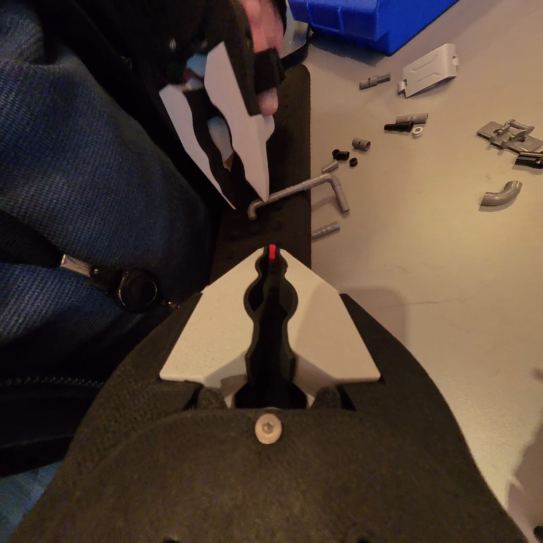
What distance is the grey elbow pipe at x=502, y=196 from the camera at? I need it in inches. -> 5.7 in.
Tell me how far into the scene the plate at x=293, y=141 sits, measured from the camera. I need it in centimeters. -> 24.7 cm.
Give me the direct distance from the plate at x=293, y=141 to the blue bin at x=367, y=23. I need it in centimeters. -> 13.1 cm.
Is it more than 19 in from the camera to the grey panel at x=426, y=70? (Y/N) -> N.
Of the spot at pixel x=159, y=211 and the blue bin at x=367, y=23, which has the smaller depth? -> The spot at pixel x=159, y=211.
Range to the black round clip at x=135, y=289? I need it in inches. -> 6.6 in.
